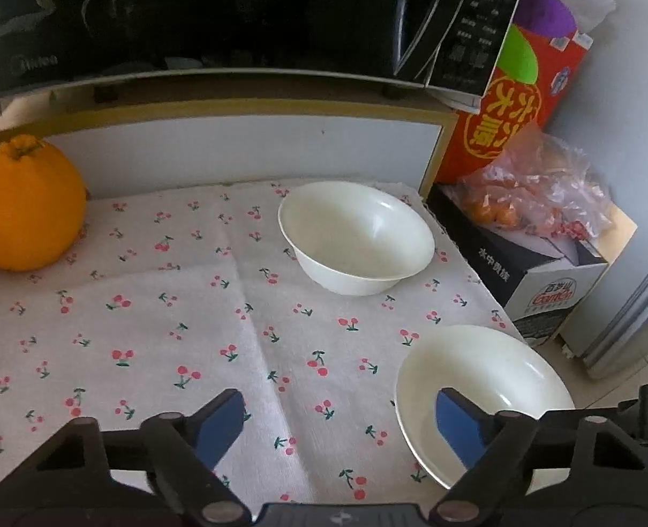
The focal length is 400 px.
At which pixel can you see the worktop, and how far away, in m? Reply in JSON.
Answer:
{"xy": [140, 313], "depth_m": 0.238}

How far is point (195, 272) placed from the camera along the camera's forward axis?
274 millimetres

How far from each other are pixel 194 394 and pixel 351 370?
0.096 meters

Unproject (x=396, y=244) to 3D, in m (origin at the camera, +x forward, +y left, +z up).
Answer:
(0.307, -0.056, 0.015)

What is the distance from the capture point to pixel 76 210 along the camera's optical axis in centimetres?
24.9

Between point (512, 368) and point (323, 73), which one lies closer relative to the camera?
point (512, 368)

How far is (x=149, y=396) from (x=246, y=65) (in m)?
0.239

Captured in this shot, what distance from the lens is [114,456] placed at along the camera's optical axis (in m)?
0.075

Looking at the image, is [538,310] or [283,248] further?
[538,310]

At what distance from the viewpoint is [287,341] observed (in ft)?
0.803

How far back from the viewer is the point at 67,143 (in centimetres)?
28.8

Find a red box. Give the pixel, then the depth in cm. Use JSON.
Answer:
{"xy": [520, 104], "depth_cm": 55.4}

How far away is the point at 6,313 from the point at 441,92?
0.486 m

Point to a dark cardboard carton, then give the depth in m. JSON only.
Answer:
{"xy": [530, 271], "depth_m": 0.495}

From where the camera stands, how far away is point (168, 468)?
0.069m

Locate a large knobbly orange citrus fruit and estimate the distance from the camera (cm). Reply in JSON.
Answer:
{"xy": [30, 203], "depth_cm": 20.6}

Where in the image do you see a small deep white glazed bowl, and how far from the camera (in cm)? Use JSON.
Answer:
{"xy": [356, 238], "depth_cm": 32.8}

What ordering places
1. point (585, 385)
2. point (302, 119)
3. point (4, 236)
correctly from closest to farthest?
point (4, 236), point (302, 119), point (585, 385)

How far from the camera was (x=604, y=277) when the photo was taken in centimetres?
60.5

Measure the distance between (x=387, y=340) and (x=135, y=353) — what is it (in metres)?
0.163

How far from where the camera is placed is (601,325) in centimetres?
61.9

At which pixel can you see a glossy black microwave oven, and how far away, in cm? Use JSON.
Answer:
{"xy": [236, 13], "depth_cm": 24.3}

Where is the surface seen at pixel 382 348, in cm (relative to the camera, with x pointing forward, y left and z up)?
(25.5, -3.8, -5.6)
